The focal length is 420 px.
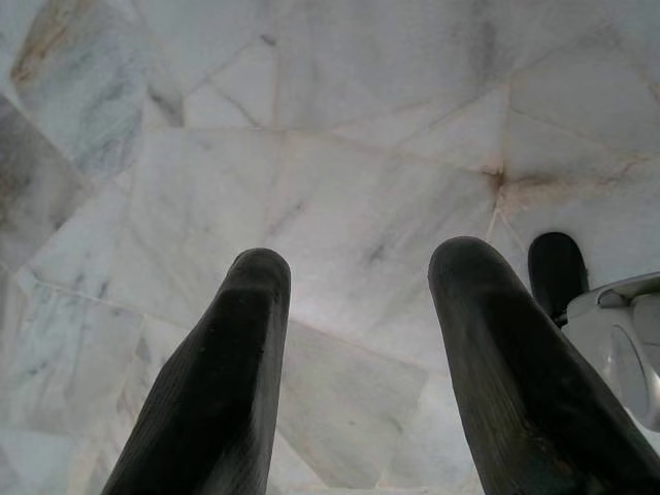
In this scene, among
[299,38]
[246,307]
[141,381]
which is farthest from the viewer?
[141,381]

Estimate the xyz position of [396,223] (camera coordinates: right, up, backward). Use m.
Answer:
(0.099, 0.035, -0.655)

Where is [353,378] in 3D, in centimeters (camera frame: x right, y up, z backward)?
(3.3, -22.2, -68.8)

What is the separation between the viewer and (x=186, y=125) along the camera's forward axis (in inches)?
30.74

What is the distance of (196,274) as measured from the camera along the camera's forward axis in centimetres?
78.2

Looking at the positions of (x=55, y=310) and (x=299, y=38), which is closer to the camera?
(x=299, y=38)

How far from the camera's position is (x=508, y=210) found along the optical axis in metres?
0.602

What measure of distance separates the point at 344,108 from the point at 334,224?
0.188 metres

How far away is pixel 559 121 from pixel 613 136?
71 millimetres

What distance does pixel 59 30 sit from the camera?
89.0cm

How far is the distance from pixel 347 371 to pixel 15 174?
869 mm

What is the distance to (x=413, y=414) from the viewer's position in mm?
659

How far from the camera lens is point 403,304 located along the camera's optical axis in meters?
0.659

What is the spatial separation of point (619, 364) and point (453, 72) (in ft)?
1.546

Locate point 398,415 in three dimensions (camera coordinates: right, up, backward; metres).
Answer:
(0.105, -0.274, -0.666)

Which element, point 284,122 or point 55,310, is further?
point 55,310

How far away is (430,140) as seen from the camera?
63.1 centimetres

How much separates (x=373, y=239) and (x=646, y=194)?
1.234ft

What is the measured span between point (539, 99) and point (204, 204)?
0.578 metres

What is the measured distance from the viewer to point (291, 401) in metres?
0.723

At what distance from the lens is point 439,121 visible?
62.5cm

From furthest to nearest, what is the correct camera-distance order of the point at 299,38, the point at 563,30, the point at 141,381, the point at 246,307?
the point at 141,381 > the point at 299,38 > the point at 563,30 > the point at 246,307
